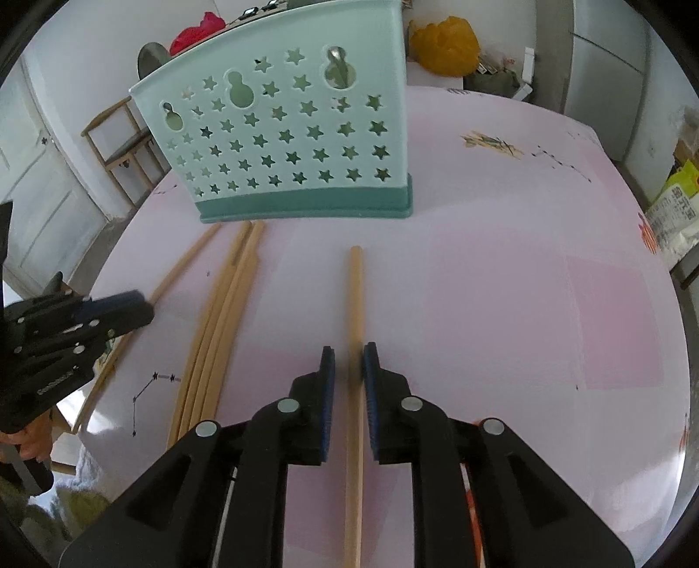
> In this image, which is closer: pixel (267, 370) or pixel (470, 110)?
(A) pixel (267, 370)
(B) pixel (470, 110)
A
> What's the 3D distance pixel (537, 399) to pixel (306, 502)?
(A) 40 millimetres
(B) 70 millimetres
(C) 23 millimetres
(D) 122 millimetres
D
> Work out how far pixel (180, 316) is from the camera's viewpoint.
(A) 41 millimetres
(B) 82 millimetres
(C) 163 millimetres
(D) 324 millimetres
C
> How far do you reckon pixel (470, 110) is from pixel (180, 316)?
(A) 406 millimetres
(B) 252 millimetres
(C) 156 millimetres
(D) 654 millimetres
A
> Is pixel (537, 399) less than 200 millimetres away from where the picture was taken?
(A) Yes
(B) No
A
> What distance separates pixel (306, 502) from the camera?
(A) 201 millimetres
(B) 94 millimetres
B
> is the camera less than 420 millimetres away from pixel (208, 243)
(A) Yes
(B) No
A
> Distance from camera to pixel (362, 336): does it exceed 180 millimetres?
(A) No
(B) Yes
A
